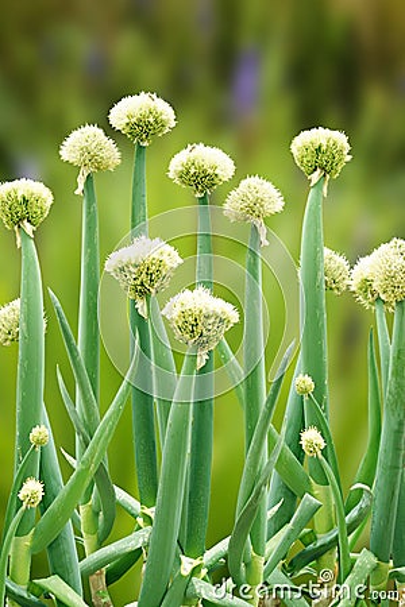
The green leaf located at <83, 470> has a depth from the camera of 118.2 cm.
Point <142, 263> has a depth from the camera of 114.7 cm.
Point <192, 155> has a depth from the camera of 122.8 cm.
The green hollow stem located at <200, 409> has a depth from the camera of 121.0 cm.
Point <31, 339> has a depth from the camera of 121.8 cm.
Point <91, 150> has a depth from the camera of 127.6 cm.
